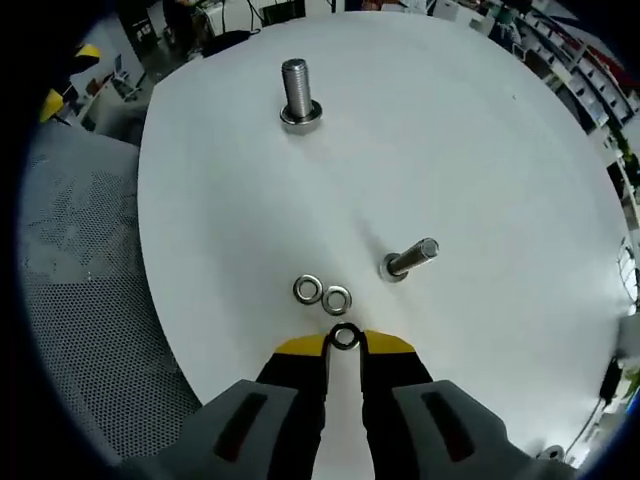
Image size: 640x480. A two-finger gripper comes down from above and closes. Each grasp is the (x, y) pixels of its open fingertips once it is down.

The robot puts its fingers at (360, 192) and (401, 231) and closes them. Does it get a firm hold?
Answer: No

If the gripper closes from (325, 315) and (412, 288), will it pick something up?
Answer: No

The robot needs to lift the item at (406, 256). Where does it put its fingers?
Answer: [[376, 223], [436, 295]]

